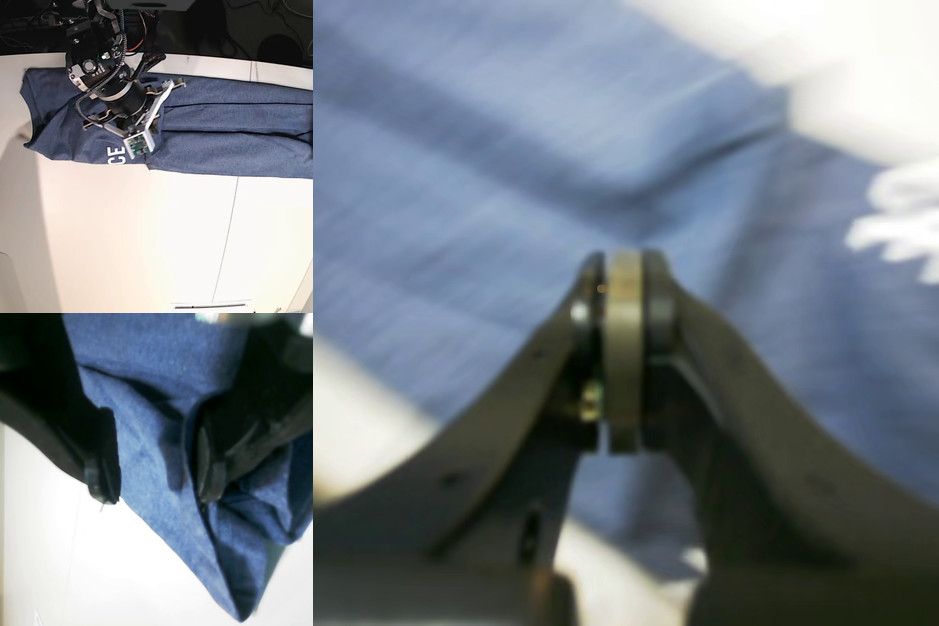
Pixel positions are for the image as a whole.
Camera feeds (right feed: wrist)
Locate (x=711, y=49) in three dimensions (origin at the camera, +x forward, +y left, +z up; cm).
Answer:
(18.1, -3.3, 10.0)

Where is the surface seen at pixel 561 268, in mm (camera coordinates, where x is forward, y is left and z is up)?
(188, 25, 17)

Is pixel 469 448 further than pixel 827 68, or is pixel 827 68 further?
pixel 827 68

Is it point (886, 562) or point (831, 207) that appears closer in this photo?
point (886, 562)

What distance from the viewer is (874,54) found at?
6.84 inches

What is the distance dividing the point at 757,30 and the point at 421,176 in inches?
5.60

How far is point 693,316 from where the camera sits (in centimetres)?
9.2

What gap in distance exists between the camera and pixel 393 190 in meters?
0.19

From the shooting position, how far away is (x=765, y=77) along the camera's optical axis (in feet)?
0.59

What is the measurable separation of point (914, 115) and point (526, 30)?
150 millimetres

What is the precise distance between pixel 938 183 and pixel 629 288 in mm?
145

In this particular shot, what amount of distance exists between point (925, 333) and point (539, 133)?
0.16 metres

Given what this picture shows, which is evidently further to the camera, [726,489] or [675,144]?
[675,144]

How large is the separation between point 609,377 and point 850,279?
0.12m

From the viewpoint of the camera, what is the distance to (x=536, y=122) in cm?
18.7

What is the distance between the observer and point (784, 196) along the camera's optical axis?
17.8 cm

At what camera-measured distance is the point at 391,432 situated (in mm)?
195

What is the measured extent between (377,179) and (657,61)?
0.12 metres

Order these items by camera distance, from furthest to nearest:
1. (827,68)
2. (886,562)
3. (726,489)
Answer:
(827,68), (726,489), (886,562)

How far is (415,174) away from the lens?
193 millimetres

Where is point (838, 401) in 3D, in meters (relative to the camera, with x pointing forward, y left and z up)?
(0.177, -0.080, -0.033)

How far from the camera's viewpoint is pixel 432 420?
0.19 meters

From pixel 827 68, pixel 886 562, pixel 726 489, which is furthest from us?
pixel 827 68
